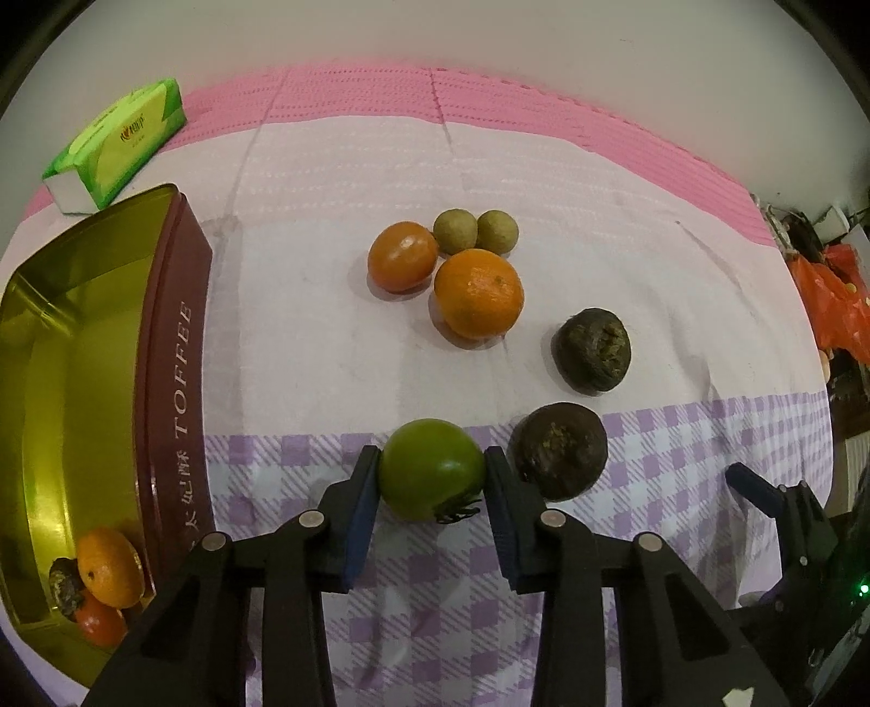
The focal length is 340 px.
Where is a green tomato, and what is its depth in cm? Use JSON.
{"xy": [433, 470], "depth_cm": 10.0}
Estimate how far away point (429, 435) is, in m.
0.105
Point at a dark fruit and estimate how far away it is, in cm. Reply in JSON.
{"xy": [560, 445], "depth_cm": 12.5}
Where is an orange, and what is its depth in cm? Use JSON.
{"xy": [478, 290], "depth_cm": 13.5}
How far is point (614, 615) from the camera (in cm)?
12.1
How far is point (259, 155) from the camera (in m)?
0.186
